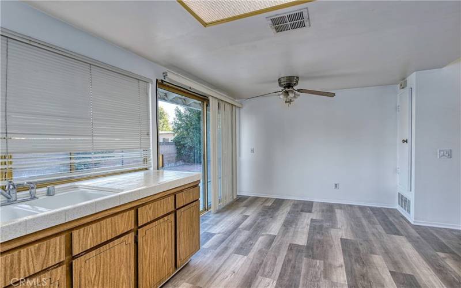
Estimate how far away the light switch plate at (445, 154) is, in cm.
324.2
